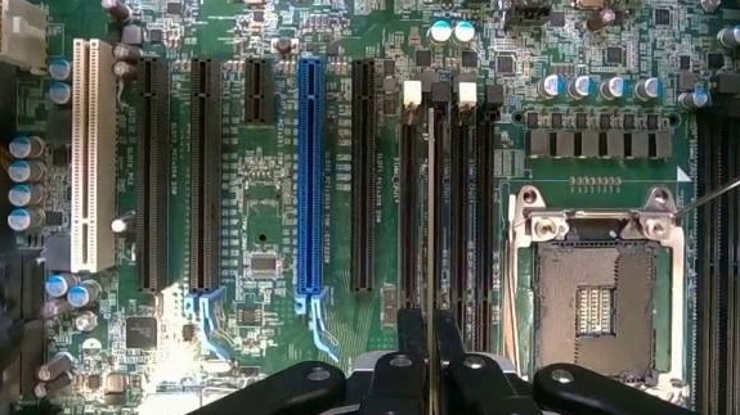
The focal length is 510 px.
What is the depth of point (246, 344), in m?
0.201
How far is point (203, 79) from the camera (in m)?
0.191
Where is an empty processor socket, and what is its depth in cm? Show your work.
Position in the image: (595, 293)
Opposite edges: (531, 291), (683, 293)
Size in the image = √((683 − 531)² + (293 − 291)²) = 152 px
Real size ≈ 6.5 cm
Depth = focal length × real size ÷ size in the image = 510 × 6.5 ÷ 152 = 21.8 cm
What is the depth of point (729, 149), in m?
0.207
